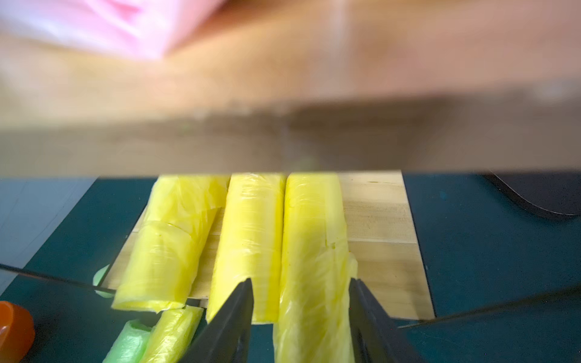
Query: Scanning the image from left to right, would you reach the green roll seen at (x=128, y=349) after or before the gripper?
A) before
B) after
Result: A)
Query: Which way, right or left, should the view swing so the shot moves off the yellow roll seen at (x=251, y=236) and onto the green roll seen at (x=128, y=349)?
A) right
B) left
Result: B)
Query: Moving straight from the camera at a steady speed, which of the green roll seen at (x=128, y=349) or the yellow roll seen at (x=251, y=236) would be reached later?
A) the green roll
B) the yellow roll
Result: A)
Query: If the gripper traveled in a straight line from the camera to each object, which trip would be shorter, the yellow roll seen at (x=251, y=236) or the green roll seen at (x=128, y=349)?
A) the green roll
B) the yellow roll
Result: B)
